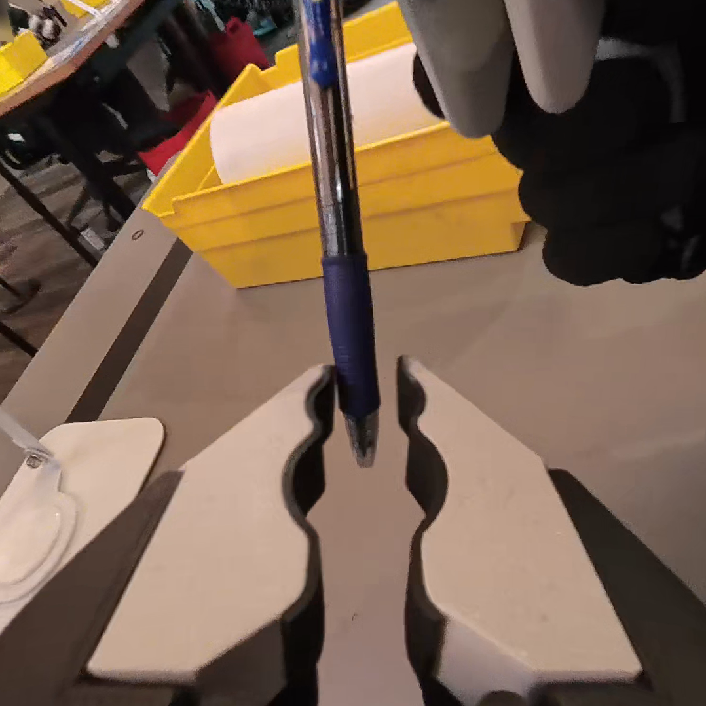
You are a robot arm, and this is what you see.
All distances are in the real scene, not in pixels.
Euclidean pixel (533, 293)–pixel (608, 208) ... 17 cm.
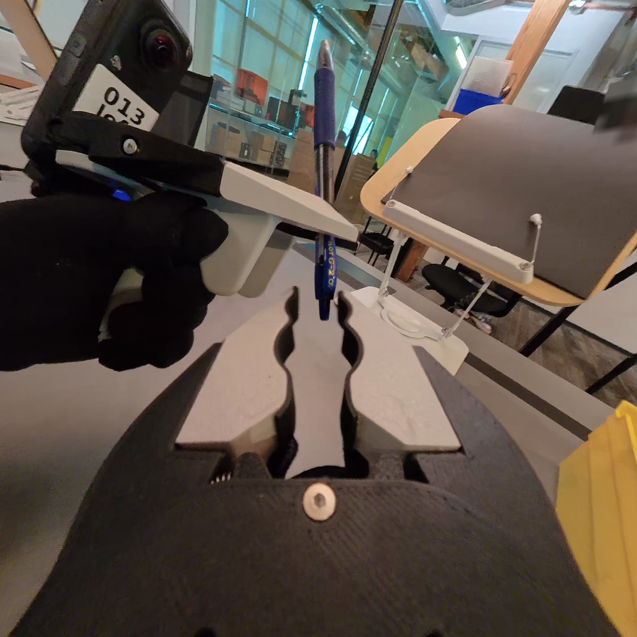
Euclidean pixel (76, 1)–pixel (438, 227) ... 550 cm.
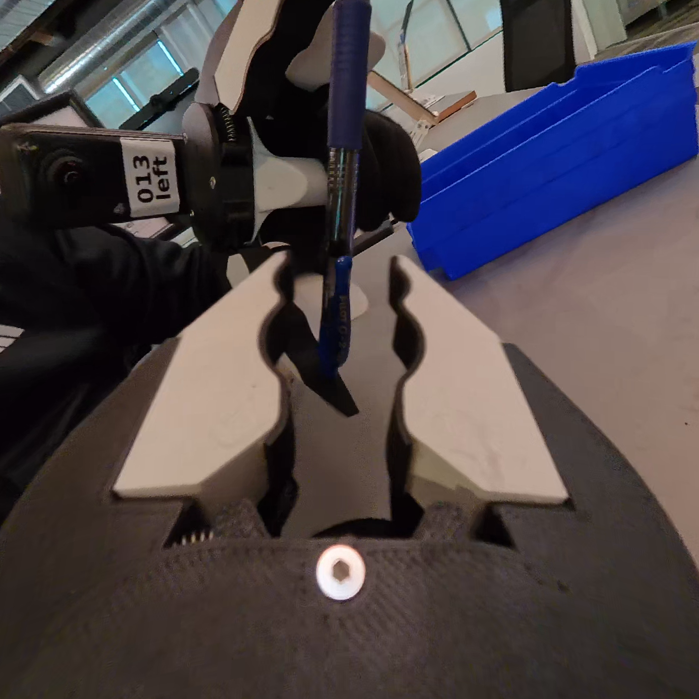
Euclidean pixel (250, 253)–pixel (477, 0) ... 567 cm.
